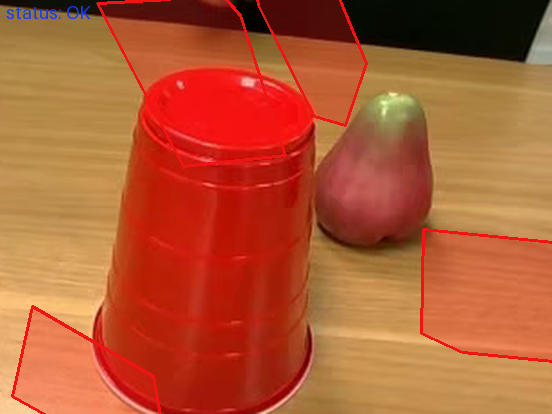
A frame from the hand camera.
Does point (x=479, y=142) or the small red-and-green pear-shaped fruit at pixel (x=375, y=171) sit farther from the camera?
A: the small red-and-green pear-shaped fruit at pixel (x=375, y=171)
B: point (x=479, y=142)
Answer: B
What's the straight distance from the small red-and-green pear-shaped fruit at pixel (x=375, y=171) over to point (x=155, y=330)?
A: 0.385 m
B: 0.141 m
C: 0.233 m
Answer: B
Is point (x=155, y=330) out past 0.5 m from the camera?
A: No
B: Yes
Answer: A
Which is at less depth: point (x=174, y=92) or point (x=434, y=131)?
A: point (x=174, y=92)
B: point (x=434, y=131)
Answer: A
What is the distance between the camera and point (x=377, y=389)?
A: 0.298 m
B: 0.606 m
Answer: A
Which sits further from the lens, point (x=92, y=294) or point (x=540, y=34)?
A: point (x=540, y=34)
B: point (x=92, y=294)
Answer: A
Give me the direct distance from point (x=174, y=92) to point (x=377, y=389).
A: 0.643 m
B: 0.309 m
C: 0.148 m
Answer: C
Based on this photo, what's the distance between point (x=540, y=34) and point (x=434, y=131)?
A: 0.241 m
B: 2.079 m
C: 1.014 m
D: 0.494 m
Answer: A
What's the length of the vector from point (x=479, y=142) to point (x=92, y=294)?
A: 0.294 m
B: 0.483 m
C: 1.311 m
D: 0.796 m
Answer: A
